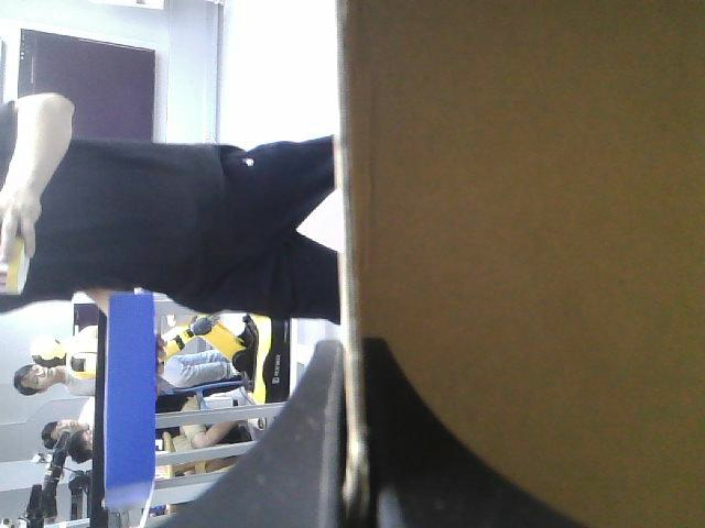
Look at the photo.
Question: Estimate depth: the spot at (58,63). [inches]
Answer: 229.6

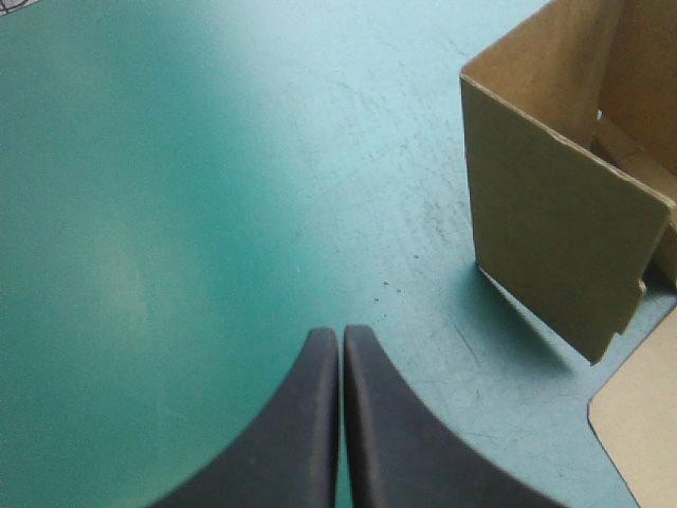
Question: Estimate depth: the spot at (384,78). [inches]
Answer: 17.5

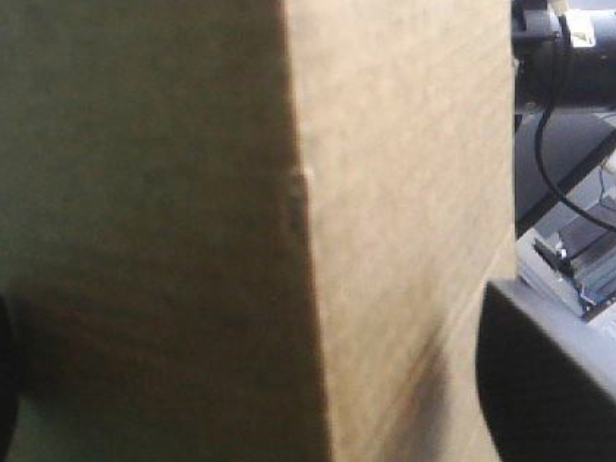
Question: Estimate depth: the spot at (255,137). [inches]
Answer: 3.1

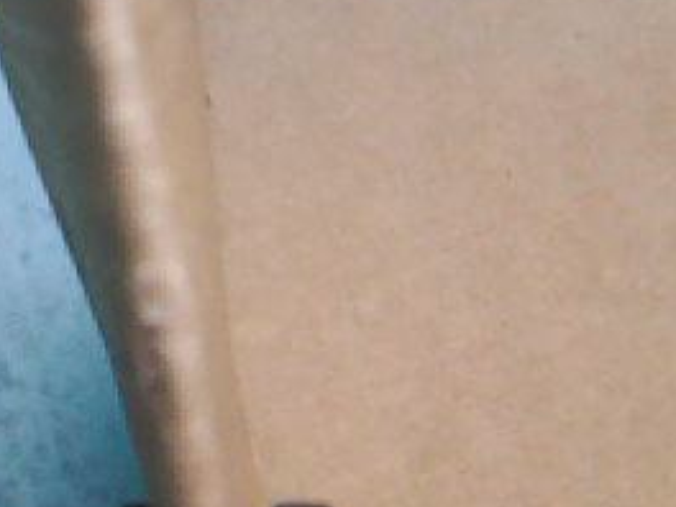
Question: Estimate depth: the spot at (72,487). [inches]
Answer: 12.1

